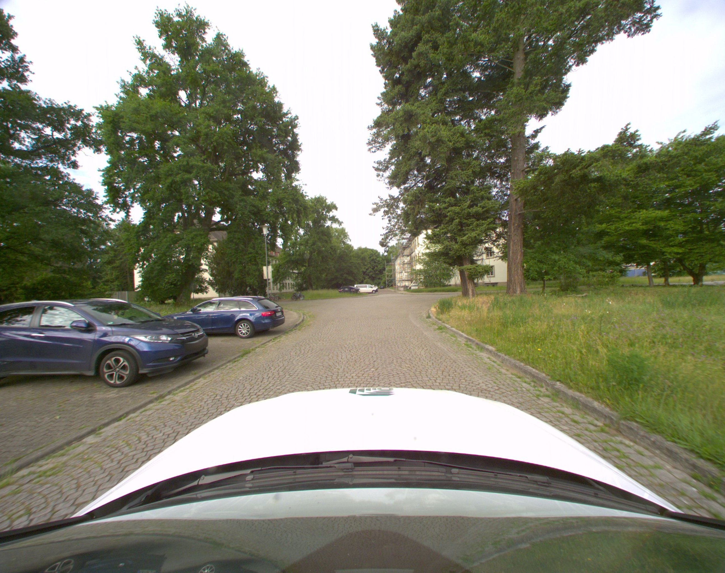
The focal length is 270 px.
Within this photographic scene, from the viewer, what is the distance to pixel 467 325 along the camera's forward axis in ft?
29.0

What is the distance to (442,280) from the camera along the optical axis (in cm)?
5145

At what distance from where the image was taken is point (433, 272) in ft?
169

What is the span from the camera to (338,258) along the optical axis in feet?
239

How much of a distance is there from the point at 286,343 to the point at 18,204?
59.0ft

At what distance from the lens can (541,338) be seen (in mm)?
5754

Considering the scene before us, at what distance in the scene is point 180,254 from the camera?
71.1 ft

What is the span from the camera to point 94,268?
7259 centimetres

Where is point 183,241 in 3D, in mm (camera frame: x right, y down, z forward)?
(-14522, -3424, 21434)

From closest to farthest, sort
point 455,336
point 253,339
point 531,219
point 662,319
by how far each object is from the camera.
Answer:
point 662,319 → point 455,336 → point 253,339 → point 531,219

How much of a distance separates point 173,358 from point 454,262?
16.4 m

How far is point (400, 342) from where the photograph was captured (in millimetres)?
7436

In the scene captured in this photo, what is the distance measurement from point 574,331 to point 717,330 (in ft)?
7.76

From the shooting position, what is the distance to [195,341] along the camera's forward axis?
18.8 ft

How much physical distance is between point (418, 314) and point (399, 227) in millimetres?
8234

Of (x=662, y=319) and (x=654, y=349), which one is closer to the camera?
(x=654, y=349)

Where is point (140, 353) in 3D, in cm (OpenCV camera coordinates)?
(-406, 120, 485)

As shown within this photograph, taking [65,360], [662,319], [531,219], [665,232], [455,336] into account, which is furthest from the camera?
[665,232]

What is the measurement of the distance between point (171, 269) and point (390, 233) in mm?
17673

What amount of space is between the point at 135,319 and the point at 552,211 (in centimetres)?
1673

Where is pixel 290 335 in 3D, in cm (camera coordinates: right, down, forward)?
(-283, 184, 997)

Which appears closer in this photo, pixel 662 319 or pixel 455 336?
pixel 662 319

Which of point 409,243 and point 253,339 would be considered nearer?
point 253,339
